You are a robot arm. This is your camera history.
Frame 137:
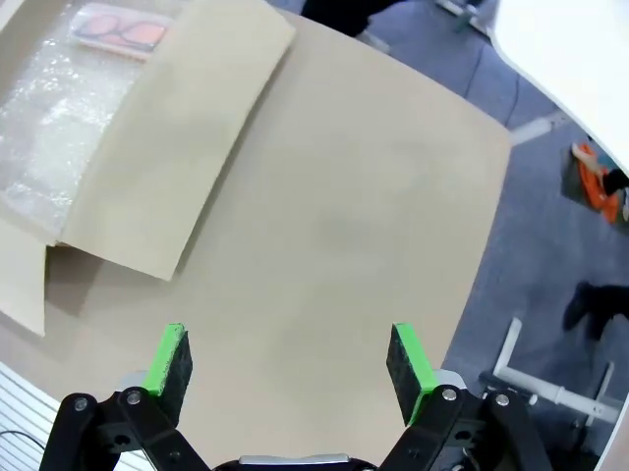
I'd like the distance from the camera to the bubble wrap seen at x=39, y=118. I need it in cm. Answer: about 34.1 cm
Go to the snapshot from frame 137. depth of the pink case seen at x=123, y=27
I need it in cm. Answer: about 34.6 cm
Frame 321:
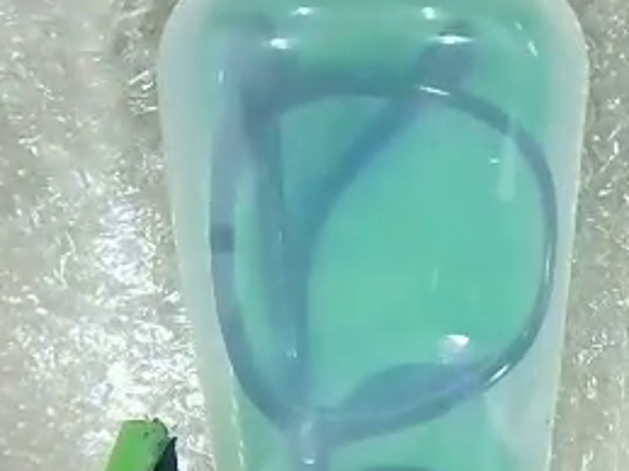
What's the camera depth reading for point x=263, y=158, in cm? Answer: about 12.6 cm
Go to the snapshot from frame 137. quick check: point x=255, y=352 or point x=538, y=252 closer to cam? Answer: point x=255, y=352
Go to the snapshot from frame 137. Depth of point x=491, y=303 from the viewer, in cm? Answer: about 141.3 cm
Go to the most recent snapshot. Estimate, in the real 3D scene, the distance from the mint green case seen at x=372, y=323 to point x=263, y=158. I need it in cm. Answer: about 3.0 cm
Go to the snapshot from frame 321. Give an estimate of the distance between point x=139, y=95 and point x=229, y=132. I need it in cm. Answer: about 2.9 cm
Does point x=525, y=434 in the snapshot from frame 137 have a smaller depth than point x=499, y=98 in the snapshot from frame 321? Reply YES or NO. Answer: YES
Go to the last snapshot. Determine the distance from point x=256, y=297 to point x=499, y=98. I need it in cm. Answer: about 4.7 cm
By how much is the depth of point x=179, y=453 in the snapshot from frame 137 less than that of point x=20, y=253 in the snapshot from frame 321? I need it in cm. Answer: 10.1 cm
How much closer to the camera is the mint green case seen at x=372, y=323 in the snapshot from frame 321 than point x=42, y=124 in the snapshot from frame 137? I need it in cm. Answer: 20.9 cm
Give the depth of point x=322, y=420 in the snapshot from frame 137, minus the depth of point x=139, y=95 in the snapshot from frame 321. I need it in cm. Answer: 24.8 cm
